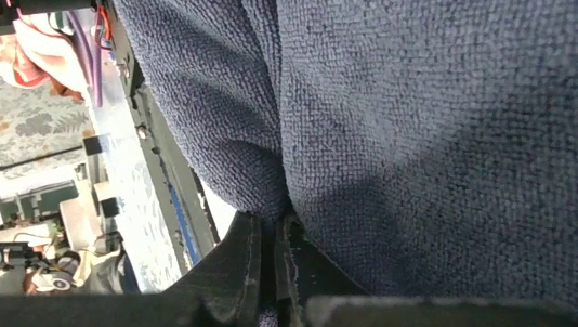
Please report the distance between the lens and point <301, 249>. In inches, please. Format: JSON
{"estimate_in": 3.9}
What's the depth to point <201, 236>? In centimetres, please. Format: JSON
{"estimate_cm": 29.7}
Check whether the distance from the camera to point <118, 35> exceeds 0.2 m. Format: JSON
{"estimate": true}
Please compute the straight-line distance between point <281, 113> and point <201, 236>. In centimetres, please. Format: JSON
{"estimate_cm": 19.9}
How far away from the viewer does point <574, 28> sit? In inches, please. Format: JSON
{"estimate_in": 2.4}
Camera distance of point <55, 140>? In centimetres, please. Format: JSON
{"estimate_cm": 204.7}
